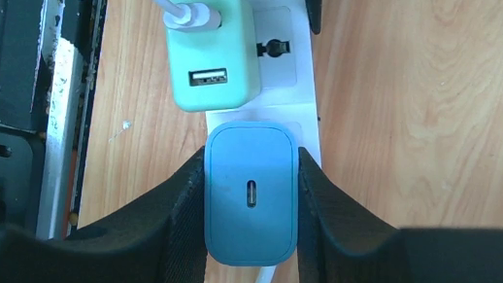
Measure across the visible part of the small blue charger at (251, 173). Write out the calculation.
Real size ≈ 4.3 cm
Endpoints: (251, 122), (251, 265)
Size in the image = 265 − 122 = 143 px
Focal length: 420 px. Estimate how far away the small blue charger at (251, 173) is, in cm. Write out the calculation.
Depth = focal length × real size / size in the image = 420 × 4.3 / 143 = 12.6 cm
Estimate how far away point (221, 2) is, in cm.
13.1
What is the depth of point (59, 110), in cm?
22.1
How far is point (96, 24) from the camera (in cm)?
21.5
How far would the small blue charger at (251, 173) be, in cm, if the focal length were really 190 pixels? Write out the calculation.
Depth = focal length × real size / size in the image = 190 × 4.3 / 143 = 5.7 cm
